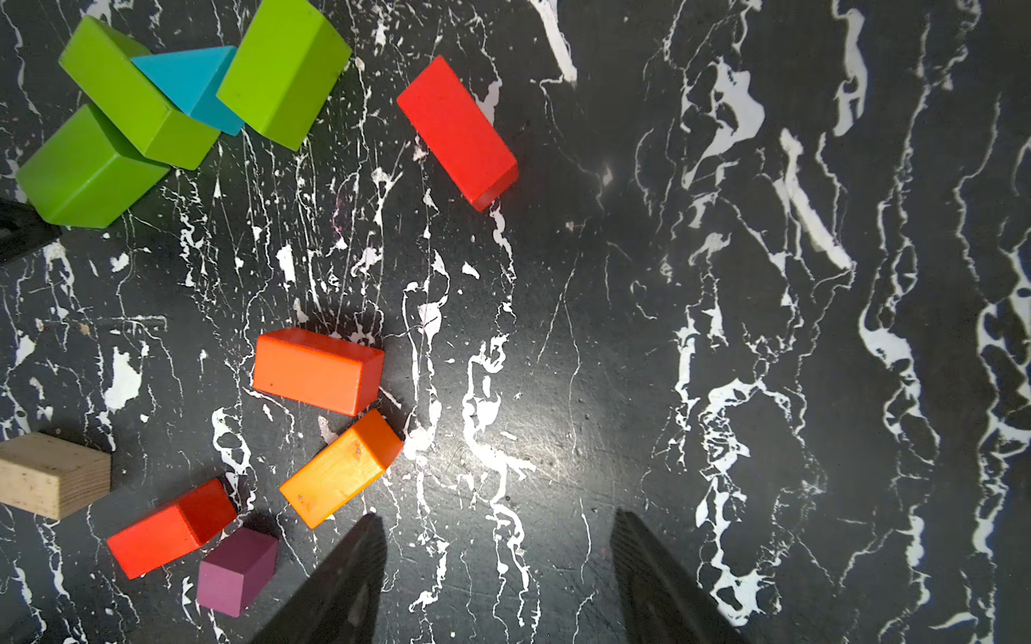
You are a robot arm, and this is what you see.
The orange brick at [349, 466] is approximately 30 millimeters in width.
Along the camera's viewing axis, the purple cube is 220 millimeters out.
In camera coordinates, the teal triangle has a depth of 179 millimeters.
